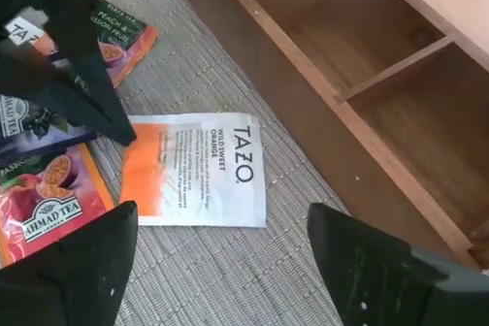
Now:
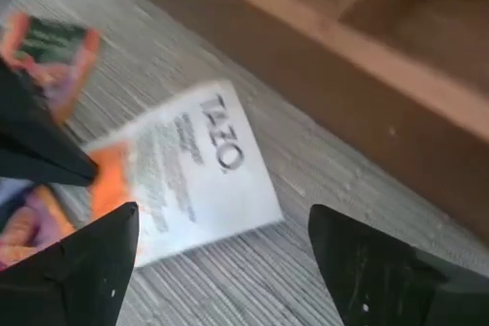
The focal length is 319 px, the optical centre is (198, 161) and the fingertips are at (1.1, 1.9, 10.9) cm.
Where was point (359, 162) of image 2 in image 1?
[328, 193]
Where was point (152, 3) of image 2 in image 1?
[204, 23]
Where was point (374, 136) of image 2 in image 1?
[344, 177]
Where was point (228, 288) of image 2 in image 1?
[217, 255]
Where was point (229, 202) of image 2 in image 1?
[235, 202]
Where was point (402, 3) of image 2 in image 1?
[382, 95]
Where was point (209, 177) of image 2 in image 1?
[227, 182]
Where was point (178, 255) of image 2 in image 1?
[186, 226]
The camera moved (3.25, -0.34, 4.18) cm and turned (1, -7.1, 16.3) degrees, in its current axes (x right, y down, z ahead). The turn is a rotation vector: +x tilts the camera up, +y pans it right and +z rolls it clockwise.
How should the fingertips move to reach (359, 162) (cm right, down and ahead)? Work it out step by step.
Match in image 1: (328, 193)
Lens distortion: small
With the camera's turn undone = (328, 193) rotated by (-1, 7.1, -16.3) degrees = (381, 155)
Disparity in x = 381 - 359 = 22 px
Pixels from centre = 381 - 198 = 183 px
Depth = (focal length * move right - pixels from centre * move ahead) / disparity = (319 * 3.25 - 183 * 4.18) / 22 = (1036.75 - 764.94) / 22 = 271.81 / 22 = 12.4 cm
Right of the camera = (x - centre x) * depth / focal length = (359 - 198) * 12.4 / 319 = 6.3 cm
Down from the camera = (y - centre y) * depth / focal length = (162 - 161) * 12.4 / 319 = 0.0 cm
From the fingertips = (right, down, depth) - fingertips = (6.3, 0.0, 12.4) - (1.1, 1.9, 10.9) = (5.2, -1.9, 1.5) cm
Would the fingertips close on that exact spot? no
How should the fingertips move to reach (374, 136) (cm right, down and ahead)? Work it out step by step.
Match in image 1: (344, 177)
Lens distortion: small
With the camera's turn undone = (344, 177) rotated by (-1, 7.1, -16.3) degrees = (394, 133)
Disparity in x = 394 - 374 = 20 px
Pixels from centre = 394 - 198 = 196 px
Depth = (focal length * move right - pixels from centre * move ahead) / disparity = (319 * 3.25 - 196 * 4.18) / 20 = (1036.75 - 819.28) / 20 = 217.47 / 20 = 10.9 cm
Right of the camera = (x - centre x) * depth / focal length = (374 - 198) * 10.9 / 319 = 6.0 cm
Down from the camera = (y - centre y) * depth / focal length = (136 - 161) * 10.9 / 319 = -0.9 cm
From the fingertips = (right, down, depth) - fingertips = (6.0, -0.9, 10.9) - (1.1, 1.9, 10.9) = (4.9, -2.8, 0.0) cm
Would the fingertips close on that exact spot? no
